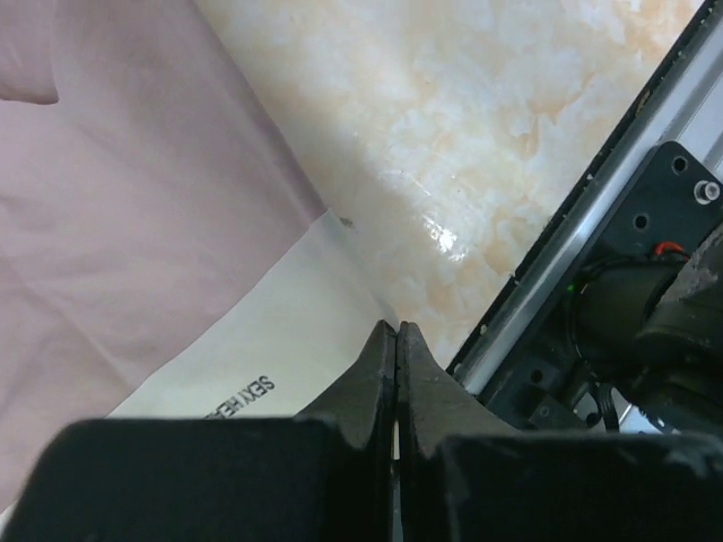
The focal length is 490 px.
The range from the camera to pixel <307, 369> is 23.5 cm.
Pixel <307, 369> and pixel <548, 176> sit about 15.9 cm from each other.
Measured point to point, pixel <10, 211> and pixel <376, 184> are 16.0 cm apart.
Pixel <455, 219> and pixel <241, 194> sit about 10.5 cm from each other.
Out of pixel <548, 176> and pixel <10, 211>, closest to the camera is pixel <10, 211>.
From the viewpoint of this photo, pixel <551, 215> is 25.4 cm away.
The estimated depth of pixel <241, 194> from the camera is 22.8 cm.
